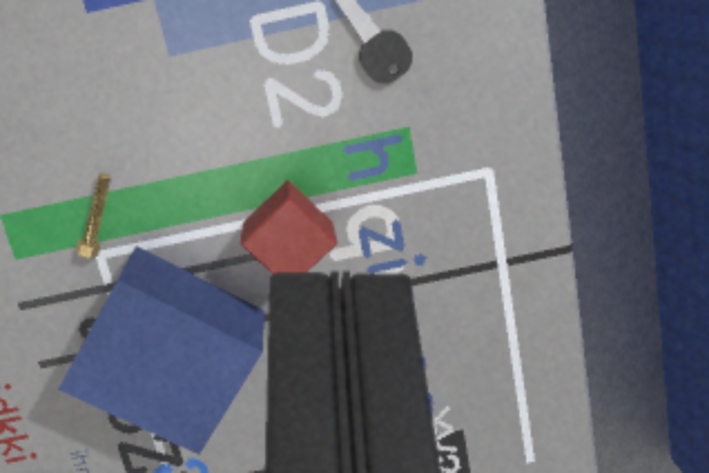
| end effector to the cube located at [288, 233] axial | 9 cm |
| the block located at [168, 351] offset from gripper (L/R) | 5 cm left |
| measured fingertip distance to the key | 14 cm |
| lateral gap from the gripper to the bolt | 8 cm left |
